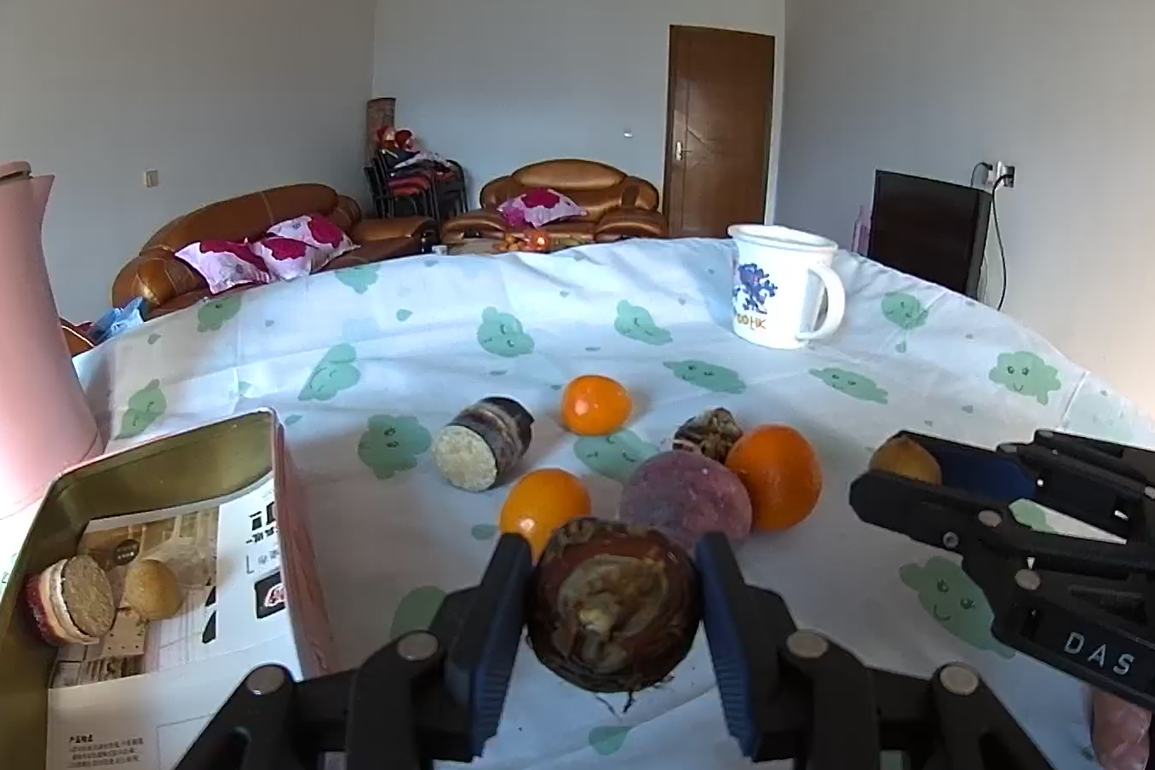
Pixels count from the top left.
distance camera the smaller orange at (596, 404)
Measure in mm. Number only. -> 287
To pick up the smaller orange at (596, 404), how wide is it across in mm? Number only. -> 40
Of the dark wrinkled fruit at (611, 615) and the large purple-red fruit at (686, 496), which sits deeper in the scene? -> large purple-red fruit
